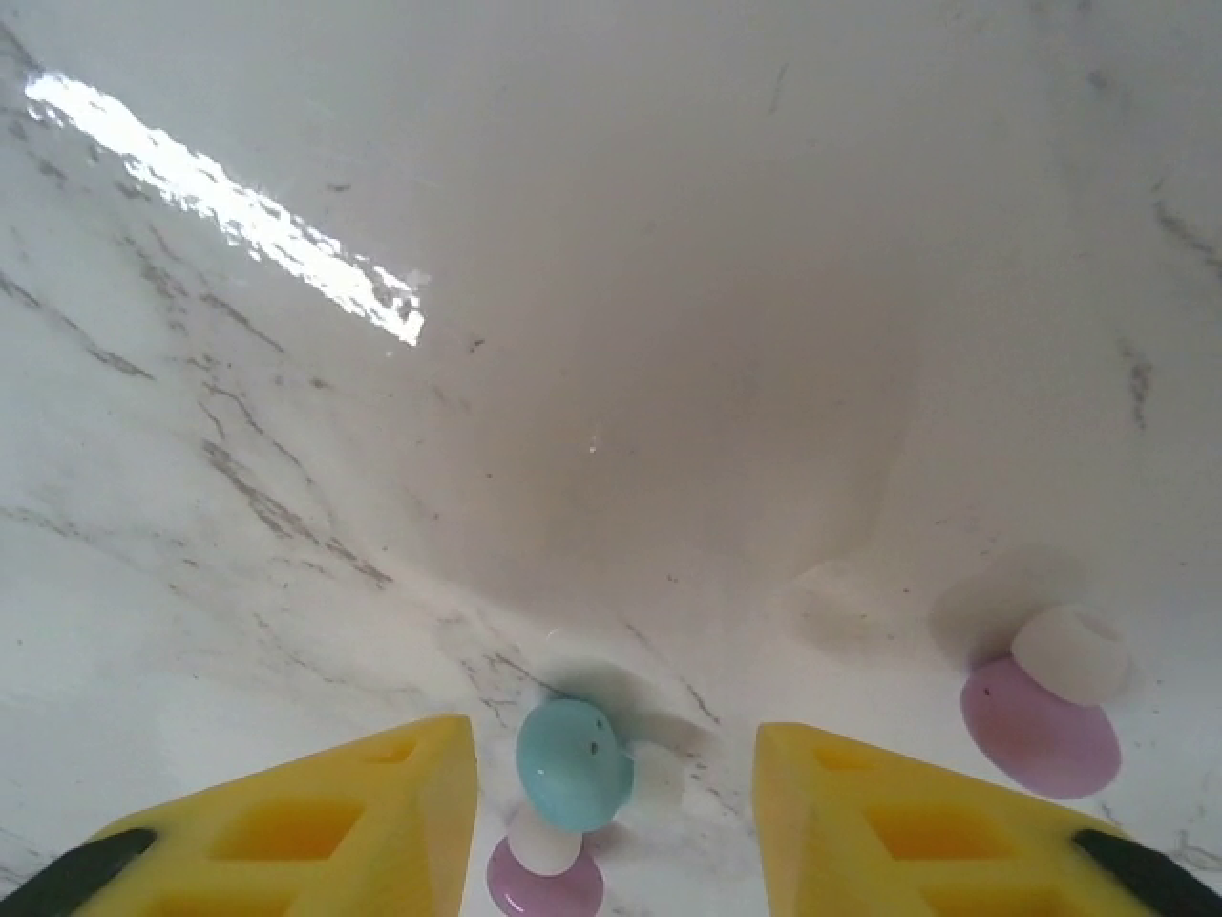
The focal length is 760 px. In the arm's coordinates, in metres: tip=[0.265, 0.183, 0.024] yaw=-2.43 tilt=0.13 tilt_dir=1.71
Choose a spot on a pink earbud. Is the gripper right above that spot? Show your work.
Pink earbud: pixel (541, 883)
Spot straight below the gripper: (623, 647)
Gap right in the image: about -0.013 m
Gap up in the image: about -0.047 m
Image right, in the arm's axes = (cos(yaw), sin(yaw)) = (cos(-2.43), sin(-2.43)) = (-0.757, -0.653)
Image up, in the arm's axes = (-sin(yaw), cos(yaw)) = (0.653, -0.757)
Move = gap right * image right + gap up * image up = -0.013 * (-0.757, -0.653) + (-0.047) * (0.653, -0.757) = (-0.021, 0.044) m
New position = tip + move = (0.265, 0.183) + (-0.021, 0.044) = (0.244, 0.227) m
Distance to move = sqrt((-0.021)^2 + 0.044^2) = 0.049 m
Lined up (within 0.02 m)? 0.049 >= 0.02, so no
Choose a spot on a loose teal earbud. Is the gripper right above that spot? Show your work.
Loose teal earbud: pixel (573, 763)
Spot straight below the gripper: (623, 647)
Gap right in the image: about -0.006 m
Gap up in the image: about -0.013 m
Image right, in the arm's axes = (cos(yaw), sin(yaw)) = (cos(-2.43), sin(-2.43)) = (-0.757, -0.653)
Image up, in the arm's axes = (-sin(yaw), cos(yaw)) = (0.653, -0.757)
Move = gap right * image right + gap up * image up = -0.006 * (-0.757, -0.653) + (-0.013) * (0.653, -0.757) = (-0.004, 0.014) m
New position = tip + move = (0.265, 0.183) + (-0.004, 0.014) = (0.261, 0.197) m
Distance to move = sqrt((-0.004)^2 + 0.014^2) = 0.015 m
Lined up (within 0.02 m)? 0.015 < 0.02, so yes
